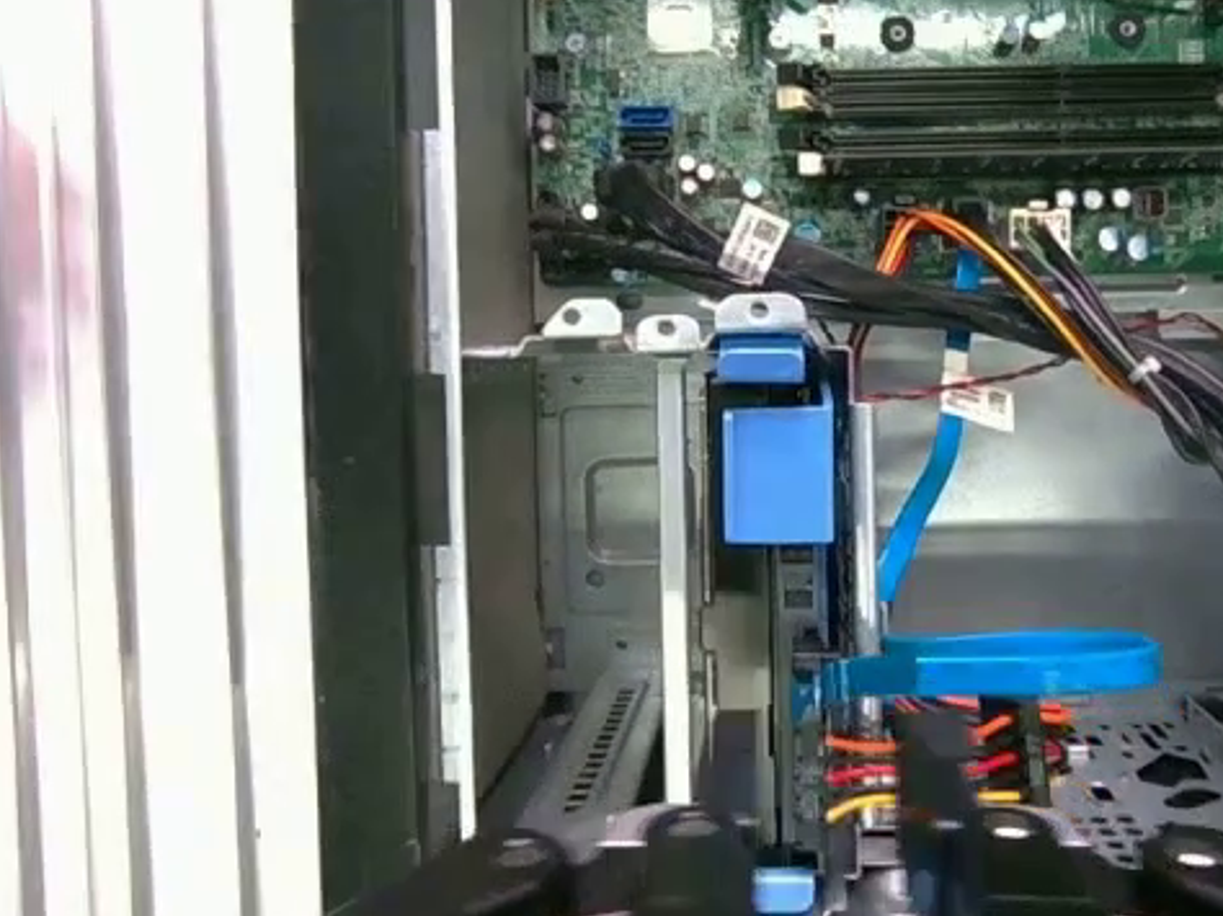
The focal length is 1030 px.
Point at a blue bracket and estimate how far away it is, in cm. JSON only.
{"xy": [1043, 661], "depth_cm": 20.1}
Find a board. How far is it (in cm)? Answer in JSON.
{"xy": [643, 19], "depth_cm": 33.6}
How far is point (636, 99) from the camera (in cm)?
33.6
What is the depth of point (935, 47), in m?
0.335
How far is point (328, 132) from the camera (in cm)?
18.1
